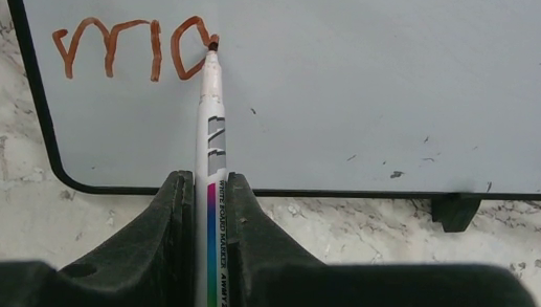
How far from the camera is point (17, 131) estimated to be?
0.255 m

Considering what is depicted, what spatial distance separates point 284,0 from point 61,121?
117 millimetres

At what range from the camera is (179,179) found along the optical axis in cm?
13.1

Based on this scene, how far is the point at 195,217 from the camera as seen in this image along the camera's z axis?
0.430ft

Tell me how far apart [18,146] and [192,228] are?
181 mm

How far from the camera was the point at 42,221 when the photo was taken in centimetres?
25.1

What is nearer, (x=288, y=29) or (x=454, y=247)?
(x=288, y=29)

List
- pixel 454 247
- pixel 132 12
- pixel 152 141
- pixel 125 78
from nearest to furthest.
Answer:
pixel 132 12 < pixel 125 78 < pixel 152 141 < pixel 454 247

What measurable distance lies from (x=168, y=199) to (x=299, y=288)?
0.084 m

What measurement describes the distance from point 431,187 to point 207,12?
0.162 m

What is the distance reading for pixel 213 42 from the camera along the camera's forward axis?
18.3 cm

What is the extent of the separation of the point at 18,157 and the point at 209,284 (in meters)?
0.193

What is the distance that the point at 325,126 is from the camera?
22.2cm

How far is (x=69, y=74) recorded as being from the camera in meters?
0.187

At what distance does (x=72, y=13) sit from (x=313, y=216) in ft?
0.589

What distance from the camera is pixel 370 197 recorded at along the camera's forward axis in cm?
26.8

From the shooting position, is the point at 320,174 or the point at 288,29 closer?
the point at 288,29

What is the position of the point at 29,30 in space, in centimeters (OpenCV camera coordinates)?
(-9.6, -4.9, 17.0)

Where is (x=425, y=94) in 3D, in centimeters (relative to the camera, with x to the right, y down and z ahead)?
(7.1, -2.7, 21.4)

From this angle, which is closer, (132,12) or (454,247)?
(132,12)

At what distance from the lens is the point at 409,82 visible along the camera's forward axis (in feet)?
0.681

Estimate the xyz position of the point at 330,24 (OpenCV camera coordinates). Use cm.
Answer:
(2.4, -5.2, 18.3)

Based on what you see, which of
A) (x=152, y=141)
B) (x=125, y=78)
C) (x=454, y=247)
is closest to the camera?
(x=125, y=78)
